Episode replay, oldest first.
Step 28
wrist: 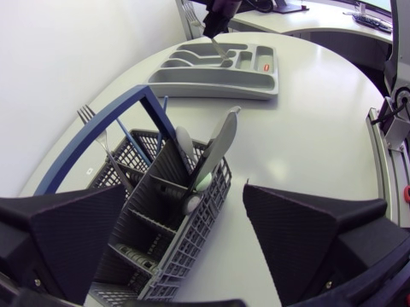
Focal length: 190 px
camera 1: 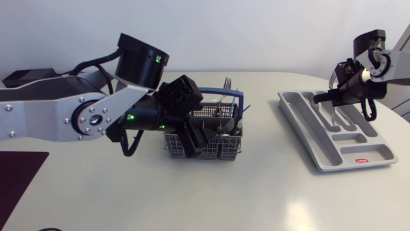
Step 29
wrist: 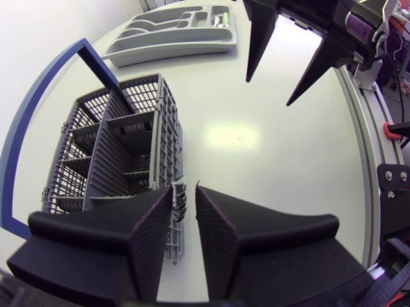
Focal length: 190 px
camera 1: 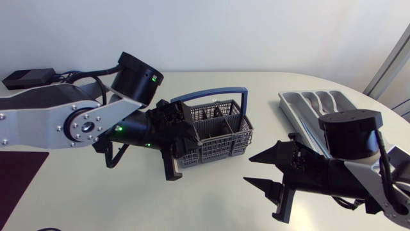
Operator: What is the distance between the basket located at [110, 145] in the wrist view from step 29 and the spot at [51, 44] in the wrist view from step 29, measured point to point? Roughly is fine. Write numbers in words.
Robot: six hundred fifty-three millimetres
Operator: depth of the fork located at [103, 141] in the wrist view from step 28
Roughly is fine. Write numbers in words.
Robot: two hundred fifty-two millimetres
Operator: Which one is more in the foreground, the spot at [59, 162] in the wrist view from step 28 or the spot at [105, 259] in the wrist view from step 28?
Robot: the spot at [59, 162] in the wrist view from step 28
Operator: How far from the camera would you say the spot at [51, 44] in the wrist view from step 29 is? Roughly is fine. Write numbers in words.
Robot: four hundred sixty-eight millimetres
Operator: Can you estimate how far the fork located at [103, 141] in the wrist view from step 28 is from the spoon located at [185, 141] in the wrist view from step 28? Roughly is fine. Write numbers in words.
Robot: one hundred twenty-two millimetres
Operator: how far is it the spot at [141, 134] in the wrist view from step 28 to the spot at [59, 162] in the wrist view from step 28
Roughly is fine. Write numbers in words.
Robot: one hundred sixty-five millimetres
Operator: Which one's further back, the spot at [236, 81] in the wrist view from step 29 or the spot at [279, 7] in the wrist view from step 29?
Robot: the spot at [236, 81] in the wrist view from step 29
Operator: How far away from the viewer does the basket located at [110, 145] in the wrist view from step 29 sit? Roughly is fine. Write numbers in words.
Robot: two hundred twenty millimetres
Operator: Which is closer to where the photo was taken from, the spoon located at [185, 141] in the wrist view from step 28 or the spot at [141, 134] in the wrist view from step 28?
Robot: the spoon located at [185, 141] in the wrist view from step 28
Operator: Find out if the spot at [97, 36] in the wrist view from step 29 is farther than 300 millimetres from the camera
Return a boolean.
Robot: true
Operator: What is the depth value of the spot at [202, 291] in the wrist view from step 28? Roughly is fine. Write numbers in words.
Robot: two hundred twenty-six millimetres
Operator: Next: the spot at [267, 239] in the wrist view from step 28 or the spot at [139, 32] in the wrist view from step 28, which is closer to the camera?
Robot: the spot at [267, 239] in the wrist view from step 28
